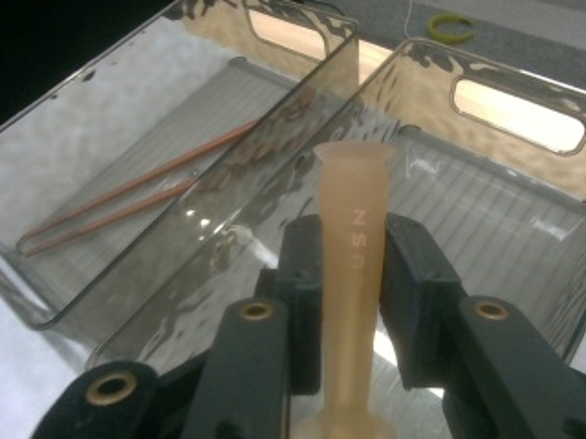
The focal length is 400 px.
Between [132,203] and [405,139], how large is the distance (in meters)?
0.216

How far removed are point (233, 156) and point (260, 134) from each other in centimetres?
2.2

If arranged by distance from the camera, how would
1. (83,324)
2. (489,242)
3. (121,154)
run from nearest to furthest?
(83,324) < (489,242) < (121,154)

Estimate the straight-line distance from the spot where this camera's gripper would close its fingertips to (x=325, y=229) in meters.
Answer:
0.030

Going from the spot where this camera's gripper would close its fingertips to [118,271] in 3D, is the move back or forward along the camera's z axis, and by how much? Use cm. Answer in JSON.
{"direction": "forward", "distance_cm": 8.8}

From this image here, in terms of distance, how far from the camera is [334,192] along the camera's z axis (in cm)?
8.0

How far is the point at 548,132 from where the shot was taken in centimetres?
23.4

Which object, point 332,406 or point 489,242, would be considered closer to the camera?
point 332,406

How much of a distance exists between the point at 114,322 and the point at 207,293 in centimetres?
5.1

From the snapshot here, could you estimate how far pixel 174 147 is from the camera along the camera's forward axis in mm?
341

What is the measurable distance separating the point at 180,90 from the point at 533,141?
29.0cm

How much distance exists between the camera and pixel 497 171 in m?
0.273

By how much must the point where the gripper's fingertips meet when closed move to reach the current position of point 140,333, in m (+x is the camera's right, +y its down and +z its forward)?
(-0.086, 0.046, 0.076)

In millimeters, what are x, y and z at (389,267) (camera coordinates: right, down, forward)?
(20, 10, 82)

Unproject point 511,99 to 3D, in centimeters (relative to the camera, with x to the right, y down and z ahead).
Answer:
(13.3, -7.3, 23.3)

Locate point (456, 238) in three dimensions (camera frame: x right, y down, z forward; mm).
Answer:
(106, 12, 252)

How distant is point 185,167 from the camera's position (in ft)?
1.065

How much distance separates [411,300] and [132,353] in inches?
6.32

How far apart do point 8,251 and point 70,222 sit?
0.144ft

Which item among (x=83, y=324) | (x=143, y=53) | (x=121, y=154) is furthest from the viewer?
(x=121, y=154)

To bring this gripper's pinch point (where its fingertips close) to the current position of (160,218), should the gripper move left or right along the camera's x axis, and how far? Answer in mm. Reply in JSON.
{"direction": "left", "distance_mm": 83}

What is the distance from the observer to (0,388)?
0.256m

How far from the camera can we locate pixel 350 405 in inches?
3.16

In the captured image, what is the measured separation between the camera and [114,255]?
292mm

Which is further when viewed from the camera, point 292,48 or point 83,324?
point 292,48

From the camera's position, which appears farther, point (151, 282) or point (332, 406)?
point (151, 282)

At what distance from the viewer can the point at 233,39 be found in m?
0.377
